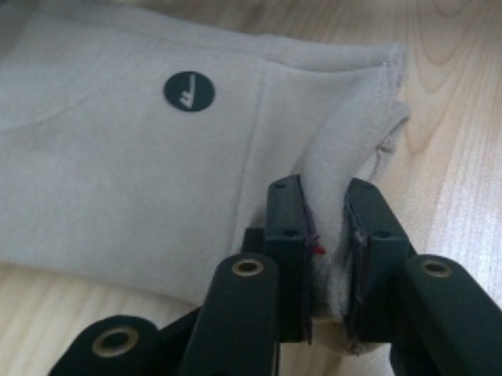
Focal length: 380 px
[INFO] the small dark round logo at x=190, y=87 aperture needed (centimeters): 1.9
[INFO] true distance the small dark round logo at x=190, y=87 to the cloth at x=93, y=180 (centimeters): 5.0
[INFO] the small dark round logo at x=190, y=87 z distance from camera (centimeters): 14.5
